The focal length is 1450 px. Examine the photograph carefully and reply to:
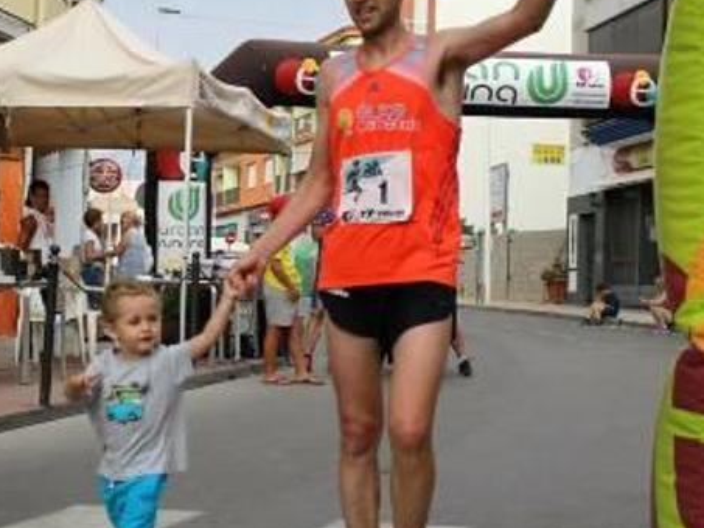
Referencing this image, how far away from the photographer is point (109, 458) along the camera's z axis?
4.67 meters

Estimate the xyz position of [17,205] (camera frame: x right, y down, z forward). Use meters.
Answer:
(-4.83, -0.84, 20.77)

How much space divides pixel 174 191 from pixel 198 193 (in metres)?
0.52

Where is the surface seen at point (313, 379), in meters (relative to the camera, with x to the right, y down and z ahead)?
(-0.38, 1.12, 14.06)

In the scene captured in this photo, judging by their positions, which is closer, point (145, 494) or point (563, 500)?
point (145, 494)

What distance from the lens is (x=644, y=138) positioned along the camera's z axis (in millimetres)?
34411

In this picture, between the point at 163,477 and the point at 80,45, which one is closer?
the point at 163,477

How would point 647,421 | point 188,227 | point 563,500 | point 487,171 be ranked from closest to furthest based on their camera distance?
1. point 563,500
2. point 647,421
3. point 188,227
4. point 487,171

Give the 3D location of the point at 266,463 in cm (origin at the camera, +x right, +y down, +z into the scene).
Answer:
(-50, 116, 844)

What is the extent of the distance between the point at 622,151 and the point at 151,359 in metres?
32.3

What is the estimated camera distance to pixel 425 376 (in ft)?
13.4

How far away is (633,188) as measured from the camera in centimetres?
3563

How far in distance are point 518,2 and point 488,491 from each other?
3793mm

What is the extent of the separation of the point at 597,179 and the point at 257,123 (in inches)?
948

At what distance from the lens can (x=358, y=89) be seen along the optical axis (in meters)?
4.28

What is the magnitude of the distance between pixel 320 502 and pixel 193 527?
0.88 metres

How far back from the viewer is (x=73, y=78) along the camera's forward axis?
12.4 metres

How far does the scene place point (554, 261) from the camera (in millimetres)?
44644

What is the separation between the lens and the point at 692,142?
11.1ft

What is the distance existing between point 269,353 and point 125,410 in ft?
31.2

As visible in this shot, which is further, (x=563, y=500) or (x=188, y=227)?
(x=188, y=227)

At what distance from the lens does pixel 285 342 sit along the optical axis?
17.1 m

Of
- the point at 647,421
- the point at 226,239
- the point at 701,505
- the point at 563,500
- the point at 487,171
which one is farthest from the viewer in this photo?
the point at 487,171
